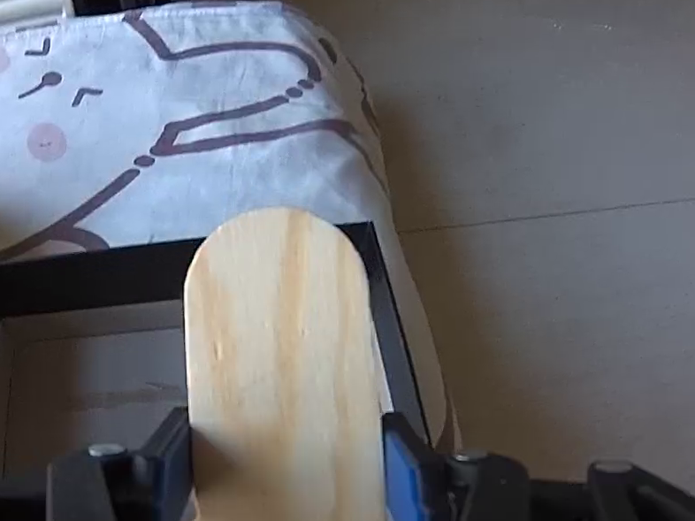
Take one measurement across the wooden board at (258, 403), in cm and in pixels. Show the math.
Physical size ≈ 4.1 cm
Edge pixels: (188, 405), (386, 400)
Size in the image = sqrt((386 - 188)^2 + (405 - 400)^2) = 198 px
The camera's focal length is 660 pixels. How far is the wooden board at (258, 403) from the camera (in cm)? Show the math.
Distance = focal length * physical size / size in the image = 660 * 4.1 / 198 = 13.7 cm
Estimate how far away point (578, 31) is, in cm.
85.1
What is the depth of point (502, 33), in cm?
84.2
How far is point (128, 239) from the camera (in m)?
0.393
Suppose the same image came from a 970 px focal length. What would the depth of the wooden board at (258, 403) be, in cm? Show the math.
Distance = focal length * physical size / size in the image = 970 * 4.1 / 198 = 20.1 cm
